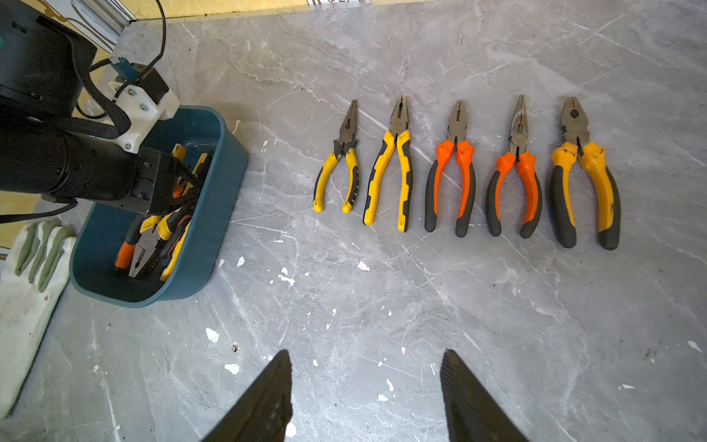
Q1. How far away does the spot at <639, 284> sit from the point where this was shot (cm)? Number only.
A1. 24

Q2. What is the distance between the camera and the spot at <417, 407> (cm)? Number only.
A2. 25

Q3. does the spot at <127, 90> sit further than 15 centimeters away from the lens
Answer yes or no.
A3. yes

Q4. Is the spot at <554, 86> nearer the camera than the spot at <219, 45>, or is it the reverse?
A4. spot at <554, 86>

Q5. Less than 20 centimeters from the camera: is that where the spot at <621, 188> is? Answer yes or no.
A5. no

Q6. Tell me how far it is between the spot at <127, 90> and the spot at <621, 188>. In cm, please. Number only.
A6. 49

